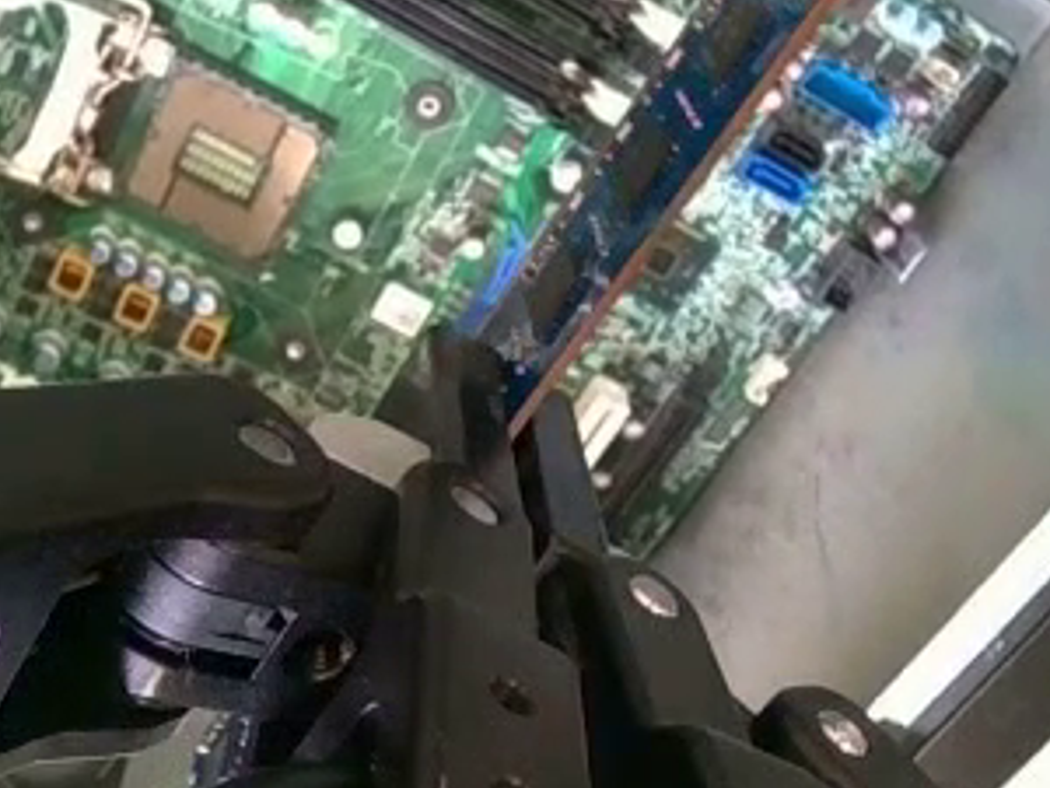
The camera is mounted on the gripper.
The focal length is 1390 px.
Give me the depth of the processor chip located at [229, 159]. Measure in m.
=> 0.345
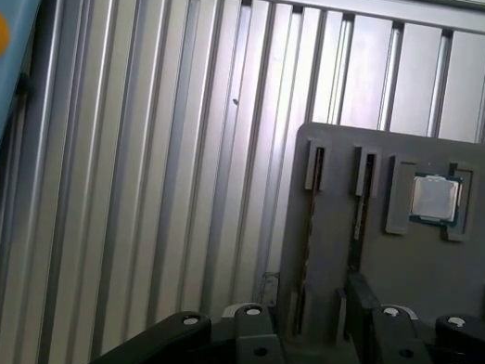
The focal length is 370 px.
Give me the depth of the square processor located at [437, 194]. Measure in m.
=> 0.270
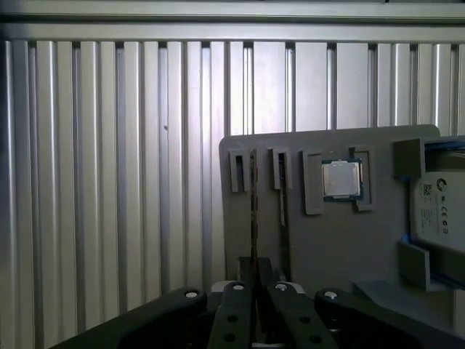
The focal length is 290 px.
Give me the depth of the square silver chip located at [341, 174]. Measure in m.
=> 0.252
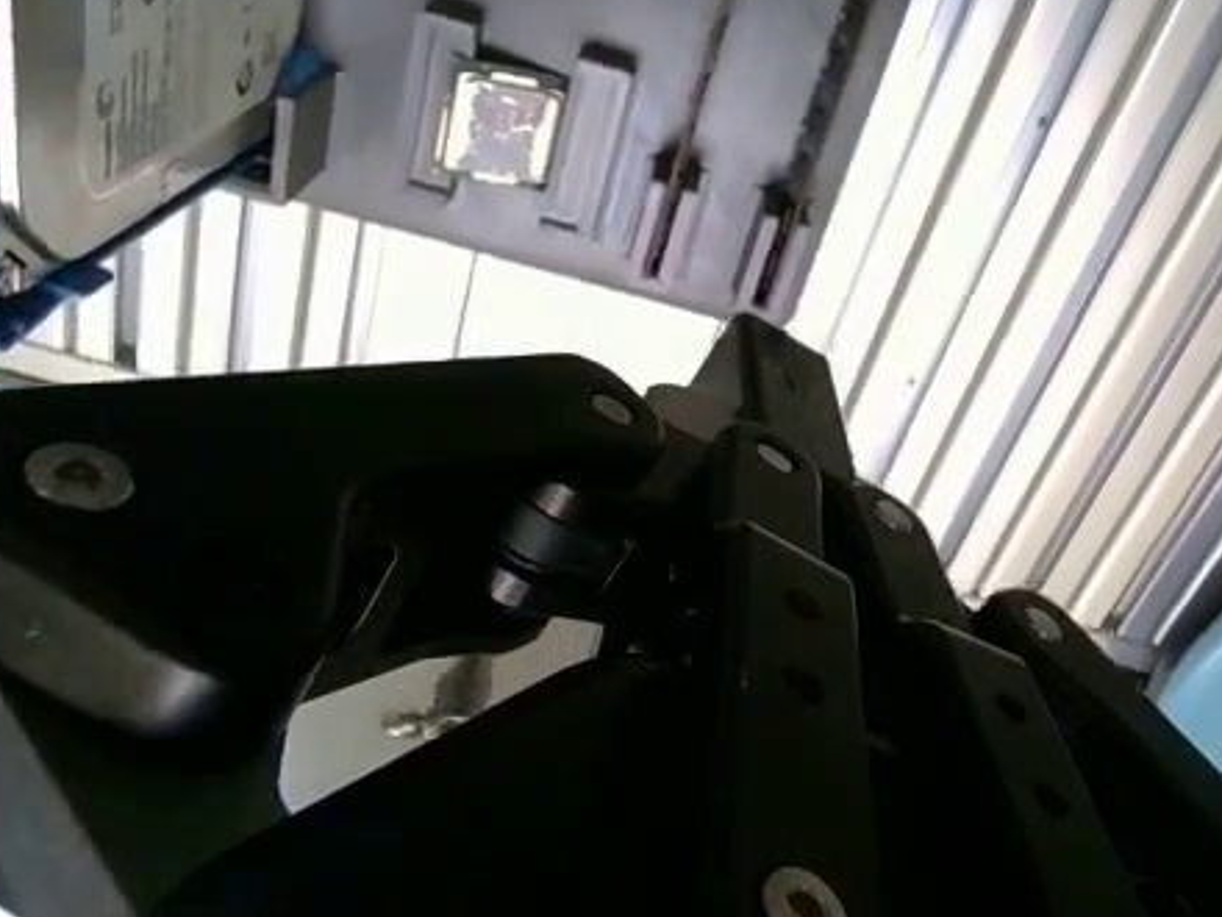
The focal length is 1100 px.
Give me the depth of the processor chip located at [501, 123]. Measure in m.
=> 0.332
